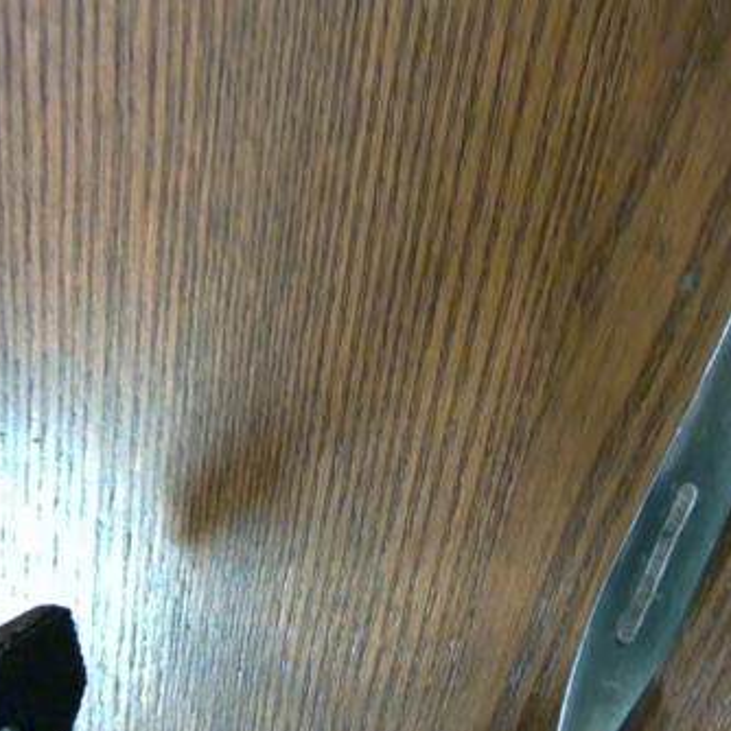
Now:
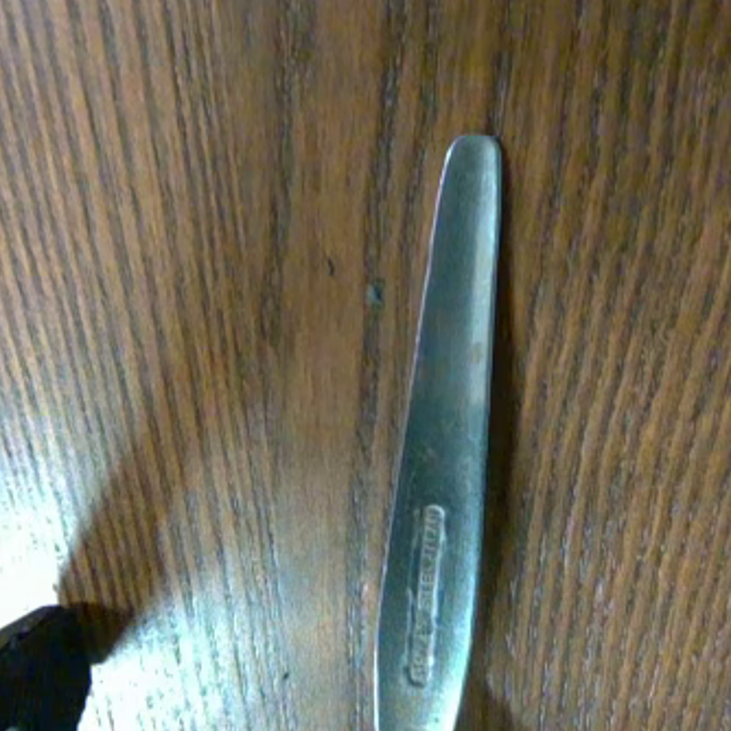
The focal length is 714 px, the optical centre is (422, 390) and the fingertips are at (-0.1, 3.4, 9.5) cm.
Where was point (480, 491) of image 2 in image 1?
out of view
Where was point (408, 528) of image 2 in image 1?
[662, 499]
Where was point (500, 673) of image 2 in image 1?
[675, 655]
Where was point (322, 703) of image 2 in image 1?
[494, 647]
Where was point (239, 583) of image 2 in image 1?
[464, 516]
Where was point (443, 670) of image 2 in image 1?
[647, 636]
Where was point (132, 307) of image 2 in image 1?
[469, 243]
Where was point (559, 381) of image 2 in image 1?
out of view
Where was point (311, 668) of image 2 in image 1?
[497, 611]
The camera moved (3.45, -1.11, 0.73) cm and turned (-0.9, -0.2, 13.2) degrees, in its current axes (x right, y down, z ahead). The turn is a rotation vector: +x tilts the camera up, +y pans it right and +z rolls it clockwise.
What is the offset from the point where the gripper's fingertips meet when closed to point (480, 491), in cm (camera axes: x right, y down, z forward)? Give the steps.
Match in image 1: out of view, so can't triangulate
Depth: about 8.2 cm
Right of the camera = (x - centre x) * depth / focal length = (480 - 422) * 8.2 / 714 = 0.7 cm
Down from the camera = (y - centre y) * depth / focal length = (491 - 390) * 8.2 / 714 = 1.2 cm
Offset = (right, down, depth) - fingertips = (0.7, 1.2, 8.2) - (-0.1, 3.4, 9.5) = (0.8, -2.2, -1.3) cm
Between the fingers? no
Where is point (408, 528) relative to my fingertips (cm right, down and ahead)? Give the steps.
Match in image 1: (662, 499)
Lens distortion: small
With the camera's turn undone = (662, 499) rotated by (0.9, 0.2, -13.2) degrees = (682, 430)
Parallax in x = 682 - 408 = 274 px
Pixels from centre = 682 - 422 = 260 px
Depth = (focal length * move right - pixels from centre * move ahead) / parallax = (714 * 3.45 - 260 * 0.73) / 274 = (2463.3 - 189.8) / 274 = 2273.5 / 274 = 8.3 cm
Right of the camera = (x - centre x) * depth / focal length = (408 - 422) * 8.3 / 714 = -0.2 cm
Down from the camera = (y - centre y) * depth / focal length = (528 - 390) * 8.3 / 714 = 1.6 cm
Offset = (right, down, depth) - fingertips = (-0.2, 1.6, 8.3) - (-0.1, 3.4, 9.5) = (-0.1, -1.8, -1.2) cm
Between the fingers? no
